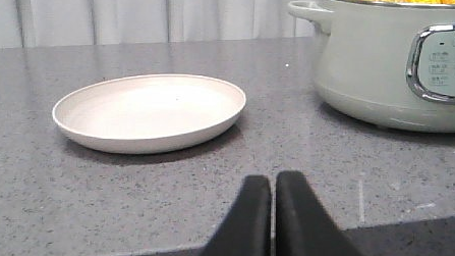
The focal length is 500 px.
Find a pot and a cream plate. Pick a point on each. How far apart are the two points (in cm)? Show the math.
Pot: at (416, 66), depth ~ 46.1 cm
Cream plate: at (147, 112), depth ~ 55.6 cm
Difference across the image ~ 27.3 cm
Depth difference = 55.6 - 46.1 = 9.5 cm
Straight-line distance = sqrt(difference across the image**2 + depth difference**2) = sqrt(27.3**2 + 9.5**2) = 28.9 cm
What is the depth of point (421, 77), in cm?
46.1
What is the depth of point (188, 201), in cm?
39.1
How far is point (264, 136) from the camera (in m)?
0.511
